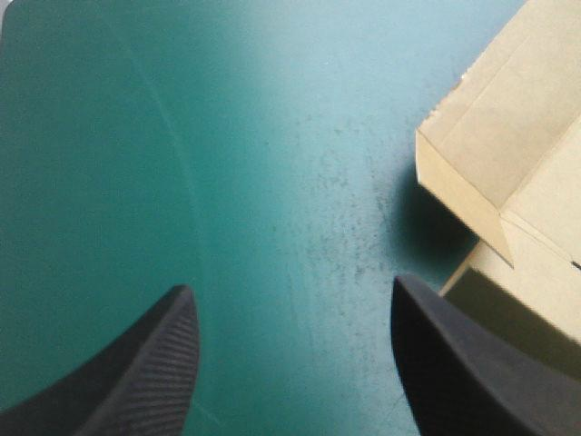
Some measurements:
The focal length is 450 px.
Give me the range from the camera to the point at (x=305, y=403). roughly 32.6 centimetres
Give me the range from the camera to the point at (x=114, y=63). roughly 45.1 centimetres
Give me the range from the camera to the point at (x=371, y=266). roughly 36.1 centimetres
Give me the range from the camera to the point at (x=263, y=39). roughly 45.4 centimetres
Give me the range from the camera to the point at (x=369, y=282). roughly 35.6 centimetres
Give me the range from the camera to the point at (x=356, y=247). roughly 36.7 centimetres
